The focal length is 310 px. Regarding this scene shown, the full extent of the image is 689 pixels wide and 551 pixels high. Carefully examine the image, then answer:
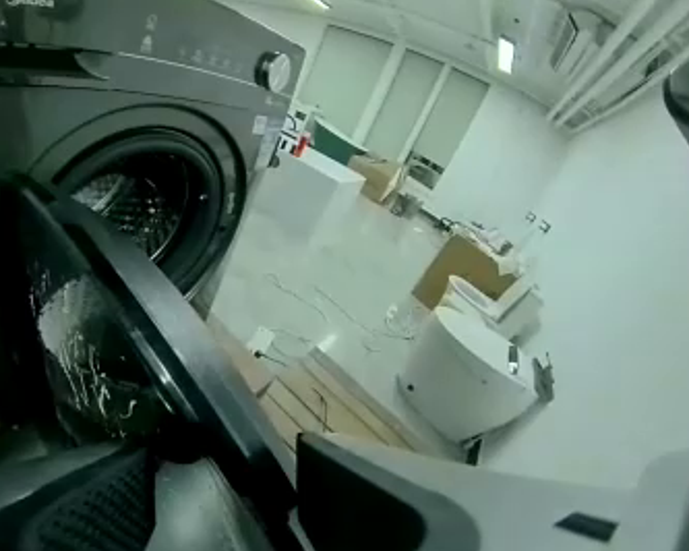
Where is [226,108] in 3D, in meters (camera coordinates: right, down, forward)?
(-0.167, -0.267, 0.439)

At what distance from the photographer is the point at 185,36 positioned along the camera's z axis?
0.985 feet

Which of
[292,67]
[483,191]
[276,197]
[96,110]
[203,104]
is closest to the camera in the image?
[96,110]

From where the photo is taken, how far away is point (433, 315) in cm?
180.2

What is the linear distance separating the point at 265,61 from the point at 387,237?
373.0cm

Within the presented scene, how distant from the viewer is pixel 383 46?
231.08 inches

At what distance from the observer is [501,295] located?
267.7 cm

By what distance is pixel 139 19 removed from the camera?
0.236 metres

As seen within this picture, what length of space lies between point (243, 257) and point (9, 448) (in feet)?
5.957

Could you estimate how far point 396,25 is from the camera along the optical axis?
5221 mm

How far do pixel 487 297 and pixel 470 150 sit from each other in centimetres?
415.4

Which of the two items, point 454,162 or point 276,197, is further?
point 454,162

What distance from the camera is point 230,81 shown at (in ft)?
1.360

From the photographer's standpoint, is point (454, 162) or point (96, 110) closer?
point (96, 110)

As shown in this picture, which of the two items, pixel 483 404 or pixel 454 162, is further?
pixel 454 162

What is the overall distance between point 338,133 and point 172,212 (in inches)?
239.65

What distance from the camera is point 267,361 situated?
1.438m

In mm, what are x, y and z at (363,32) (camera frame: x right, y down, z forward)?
(738, -4924, 5846)

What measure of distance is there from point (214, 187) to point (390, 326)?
6.684ft

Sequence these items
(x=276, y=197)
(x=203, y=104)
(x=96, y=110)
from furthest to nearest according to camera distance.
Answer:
(x=276, y=197) > (x=203, y=104) > (x=96, y=110)

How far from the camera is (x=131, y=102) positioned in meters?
0.287

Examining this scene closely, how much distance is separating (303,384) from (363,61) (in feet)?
22.484

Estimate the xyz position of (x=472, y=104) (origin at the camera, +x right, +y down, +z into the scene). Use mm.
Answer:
(2525, -3059, 5707)
